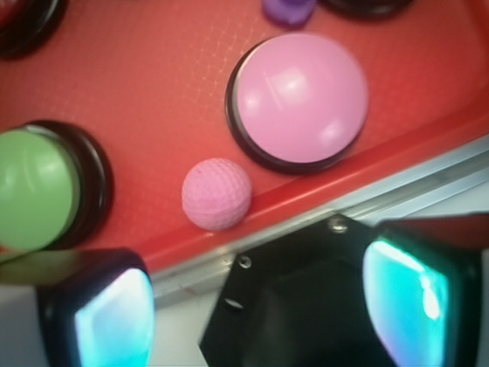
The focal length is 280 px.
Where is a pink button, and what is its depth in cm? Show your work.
Pixel: (296, 95)
Endpoints: (227, 103), (367, 103)
Apparent span = 367 - 227 = 140 px
True span ≈ 7.7 cm
Depth = focal length × true span / apparent span = 280 × 7.7 / 140 = 15.4 cm
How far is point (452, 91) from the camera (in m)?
0.183
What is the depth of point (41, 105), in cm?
18.3
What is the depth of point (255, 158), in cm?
17.0
